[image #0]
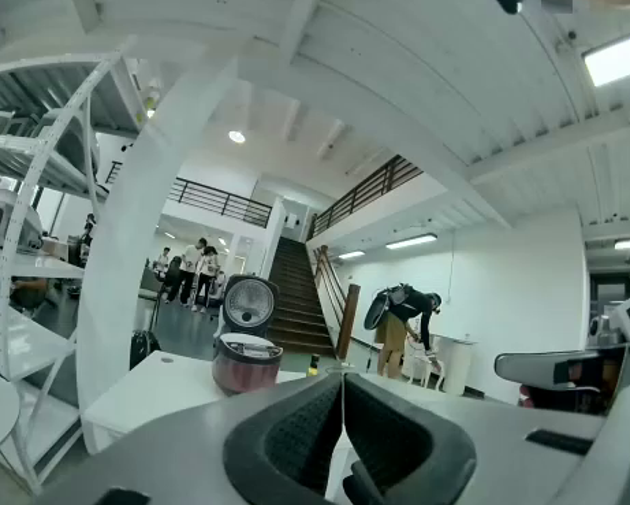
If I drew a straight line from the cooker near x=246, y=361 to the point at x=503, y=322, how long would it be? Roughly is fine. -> Somewhere around 3.0m.
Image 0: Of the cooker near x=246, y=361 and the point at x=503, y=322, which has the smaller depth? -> The cooker near x=246, y=361 is closest.
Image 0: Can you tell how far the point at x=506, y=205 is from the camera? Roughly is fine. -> About 2.0m from the camera.
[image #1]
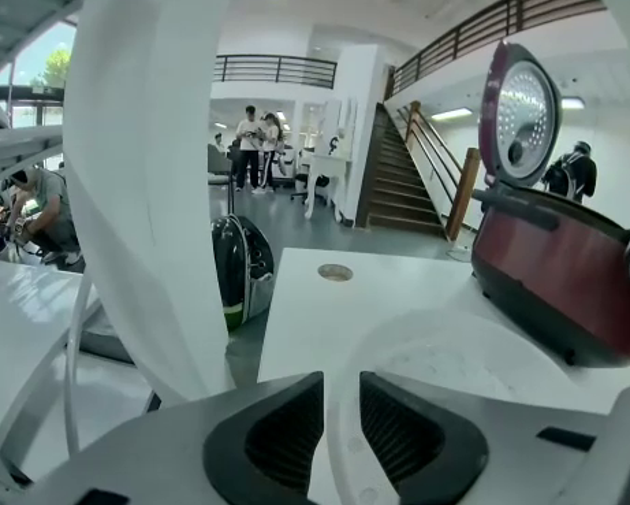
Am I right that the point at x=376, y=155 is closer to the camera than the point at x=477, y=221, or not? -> Yep
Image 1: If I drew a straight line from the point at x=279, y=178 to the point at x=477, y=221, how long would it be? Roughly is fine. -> About 4.0m, straight-line.
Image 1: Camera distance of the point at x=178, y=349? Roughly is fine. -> Estimated at 0.4m.
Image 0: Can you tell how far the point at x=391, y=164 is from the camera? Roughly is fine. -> That's 3.6m.
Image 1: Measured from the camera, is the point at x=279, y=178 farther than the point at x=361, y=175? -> Yep
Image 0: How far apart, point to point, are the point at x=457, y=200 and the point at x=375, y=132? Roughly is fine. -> Close to 1.4m.
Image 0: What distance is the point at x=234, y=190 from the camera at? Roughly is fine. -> I'd say 6.2m.
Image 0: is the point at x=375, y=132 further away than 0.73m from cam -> Yep
